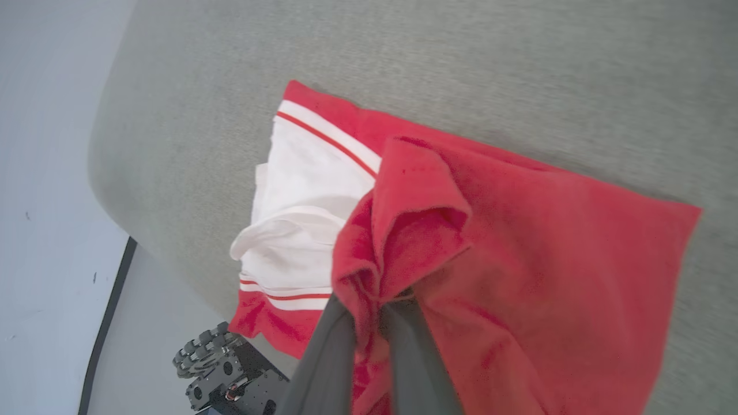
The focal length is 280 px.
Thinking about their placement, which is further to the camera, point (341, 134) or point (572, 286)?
point (341, 134)

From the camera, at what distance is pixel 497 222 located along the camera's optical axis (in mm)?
143

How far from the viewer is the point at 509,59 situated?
0.169 m

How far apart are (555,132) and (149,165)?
40.3 centimetres

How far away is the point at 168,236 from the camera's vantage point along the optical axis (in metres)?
0.312

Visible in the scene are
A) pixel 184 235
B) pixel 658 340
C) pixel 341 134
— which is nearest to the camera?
pixel 658 340

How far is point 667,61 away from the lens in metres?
0.139

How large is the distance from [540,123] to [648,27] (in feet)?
0.248

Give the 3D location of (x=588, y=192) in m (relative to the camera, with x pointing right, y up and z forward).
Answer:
(0.105, 0.006, 0.134)

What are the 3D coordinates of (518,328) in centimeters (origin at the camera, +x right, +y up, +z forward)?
(7.4, -6.1, 14.0)

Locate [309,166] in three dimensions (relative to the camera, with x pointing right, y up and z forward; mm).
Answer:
(-41, 27, 195)

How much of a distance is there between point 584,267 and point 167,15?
0.507 meters

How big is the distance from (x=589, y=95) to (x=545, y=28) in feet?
0.162

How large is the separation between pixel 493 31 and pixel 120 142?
45.1cm

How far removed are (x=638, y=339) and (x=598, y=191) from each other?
71mm

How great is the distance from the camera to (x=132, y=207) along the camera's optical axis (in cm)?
35.3

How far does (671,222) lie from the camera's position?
12.3cm

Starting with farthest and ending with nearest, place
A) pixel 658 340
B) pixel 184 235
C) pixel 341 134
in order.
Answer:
pixel 184 235, pixel 341 134, pixel 658 340

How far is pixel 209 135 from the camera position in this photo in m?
0.278

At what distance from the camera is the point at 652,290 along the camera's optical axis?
0.410ft

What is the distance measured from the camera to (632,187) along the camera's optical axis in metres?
0.138

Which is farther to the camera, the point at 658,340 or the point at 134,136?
the point at 134,136

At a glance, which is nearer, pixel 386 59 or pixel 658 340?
pixel 658 340
